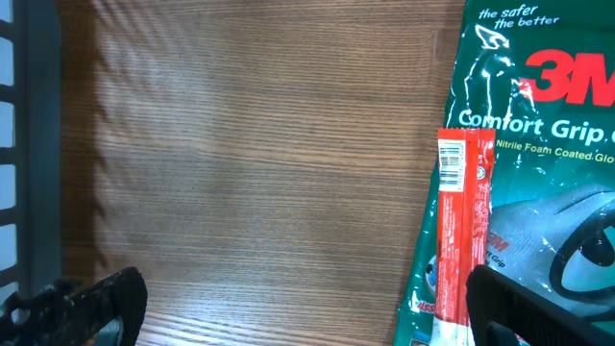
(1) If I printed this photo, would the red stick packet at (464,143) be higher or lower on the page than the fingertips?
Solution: Higher.
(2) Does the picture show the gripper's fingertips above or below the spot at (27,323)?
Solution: Above.
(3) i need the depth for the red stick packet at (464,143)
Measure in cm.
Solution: 19.1 cm.
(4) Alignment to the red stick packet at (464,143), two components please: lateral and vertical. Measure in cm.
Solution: Right by 9.6 cm, up by 0.5 cm.
